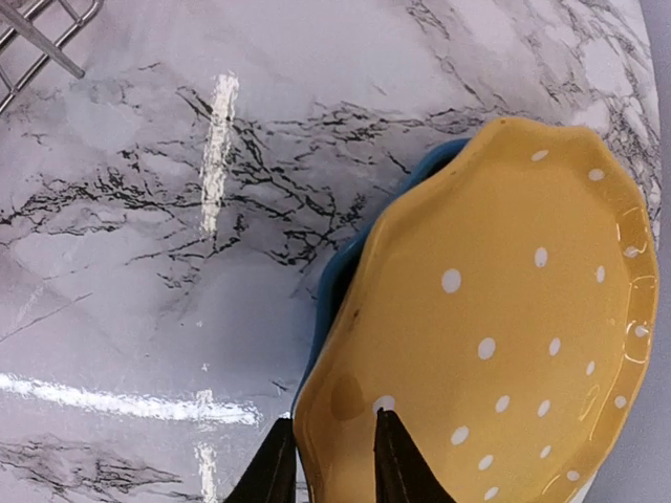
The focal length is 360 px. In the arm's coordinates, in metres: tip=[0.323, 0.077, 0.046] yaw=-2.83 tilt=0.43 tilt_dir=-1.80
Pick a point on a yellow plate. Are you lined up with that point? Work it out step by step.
Yellow plate: pixel (504, 314)
Where the gripper would land: (325, 420)
Offset right in the picture ≈ 0.073 m
Offset up in the picture ≈ 0.023 m
Picture right, in the arm's axes = (cos(yaw), sin(yaw)) = (cos(-2.83), sin(-2.83)) = (-0.952, -0.307)
Picture up, in the arm's axes = (-sin(yaw), cos(yaw)) = (0.307, -0.952)
Move = offset right × picture right + offset up × picture up = 0.073 × (-0.952, -0.307) + 0.023 × (0.307, -0.952) = (-0.062, -0.044) m
Goal = tip + move = (0.323, 0.077) + (-0.062, -0.044) = (0.261, 0.033) m
Distance to move = √((-0.062)² + (-0.044)²) = 0.076 m
Lined up (within 0.02 m)? 0.076 ≥ 0.02, so no
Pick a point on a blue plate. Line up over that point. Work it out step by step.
Blue plate: pixel (333, 278)
Where the gripper would land: (325, 420)
Offset right in the picture ≈ 0.011 m
Offset up in the picture ≈ 0.038 m
Picture right, in the arm's axes = (cos(yaw), sin(yaw)) = (cos(-2.83), sin(-2.83)) = (-0.952, -0.307)
Picture up, in the arm's axes = (-sin(yaw), cos(yaw)) = (0.307, -0.952)
Move = offset right × picture right + offset up × picture up = 0.011 × (-0.952, -0.307) + 0.038 × (0.307, -0.952) = (0.001, -0.040) m
Goal = tip + move = (0.323, 0.077) + (0.001, -0.040) = (0.324, 0.037) m
Distance to move = √(0.001² + (-0.040)²) = 0.040 m
Lined up before the move (within 0.02 m)? 0.040 ≥ 0.02, so no
